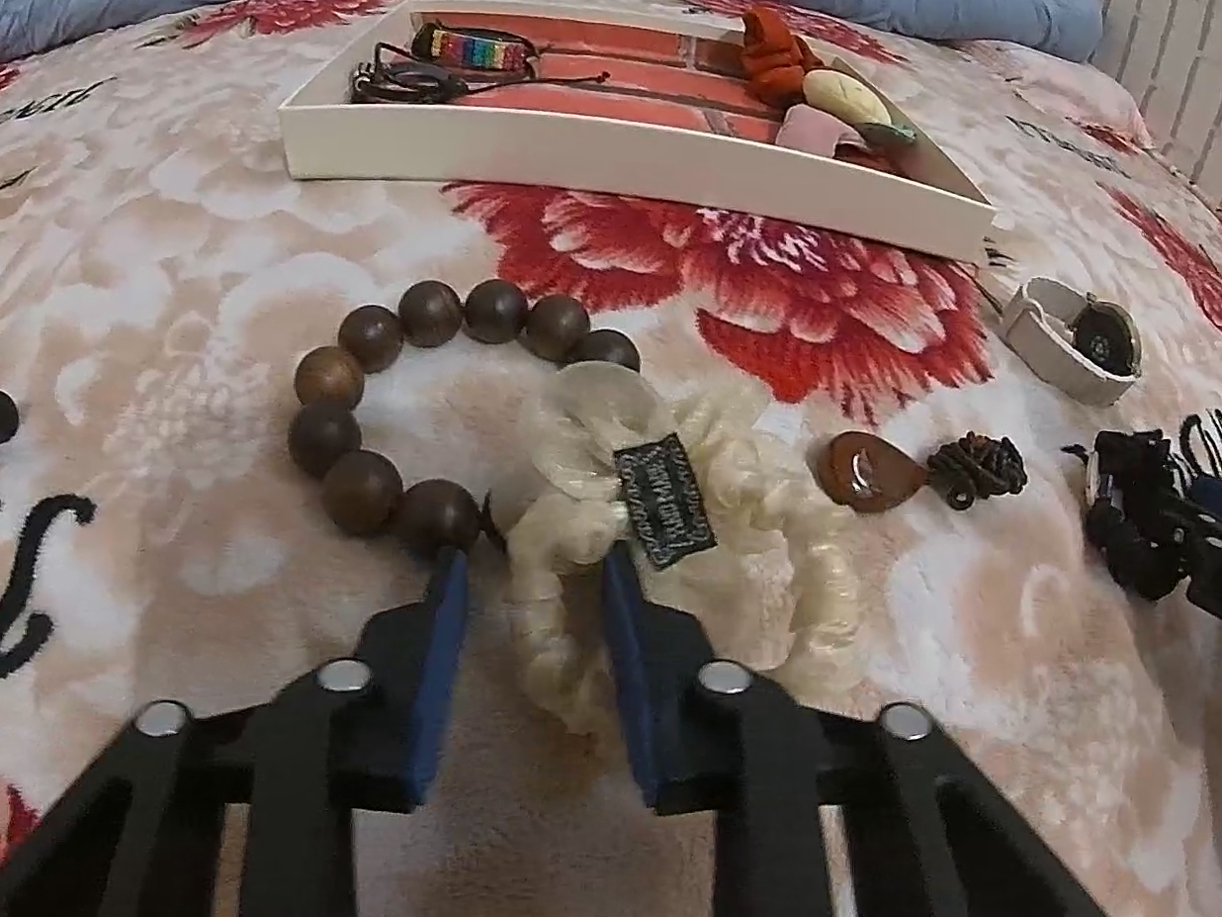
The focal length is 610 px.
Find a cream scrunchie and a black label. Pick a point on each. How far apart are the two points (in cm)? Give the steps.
Cream scrunchie: pixel (562, 516), depth ≈ 11.6 cm
Black label: pixel (660, 490), depth ≈ 11.9 cm
Offset in the image plane ≈ 2.0 cm
Depth offset = 11.9 - 11.6 = 0.3 cm
Distance = sqrt(offset in the image plane^2 + depth offset^2) = sqrt(2.0^2 + 0.3^2) = 2.0 cm
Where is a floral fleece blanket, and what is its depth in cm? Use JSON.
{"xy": [95, 209], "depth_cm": 22.8}
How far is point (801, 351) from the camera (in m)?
0.188
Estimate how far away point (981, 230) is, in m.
0.225
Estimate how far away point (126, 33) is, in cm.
53.6
